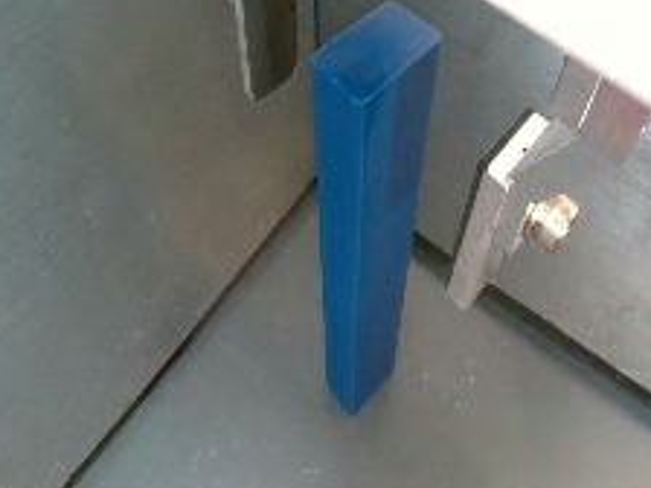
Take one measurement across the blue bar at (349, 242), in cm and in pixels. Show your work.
Physical span ≈ 14.2 cm
Endpoints: (331, 384), (381, 7)
Span in pixels = √((381 - 331)² + (384 - 7)²) = 380 px
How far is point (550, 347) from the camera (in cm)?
24.7
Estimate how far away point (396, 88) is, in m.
0.120
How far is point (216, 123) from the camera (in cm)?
25.9
